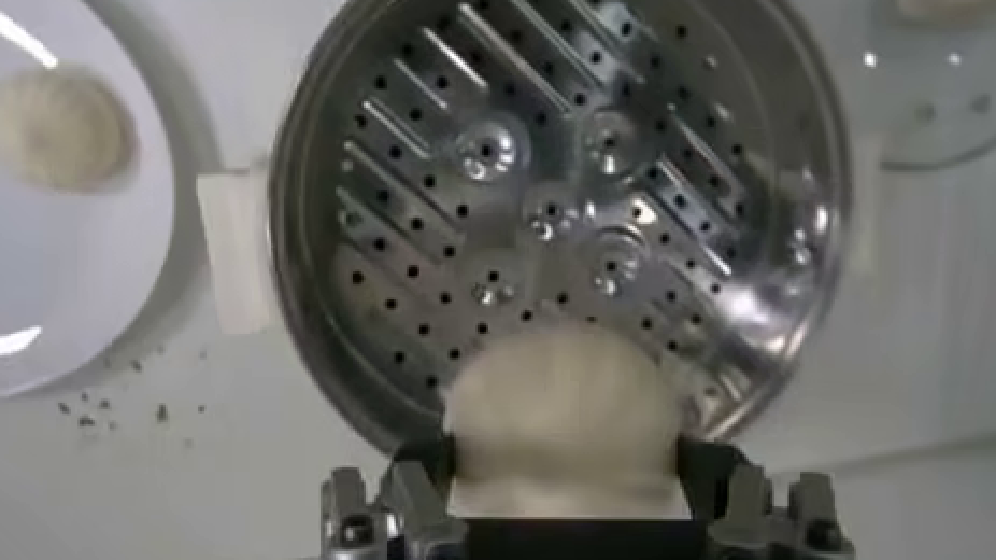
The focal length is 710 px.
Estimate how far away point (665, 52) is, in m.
0.395
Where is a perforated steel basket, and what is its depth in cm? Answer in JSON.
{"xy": [560, 143], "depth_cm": 39.8}
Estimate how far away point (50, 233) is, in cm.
49.6
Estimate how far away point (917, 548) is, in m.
0.571
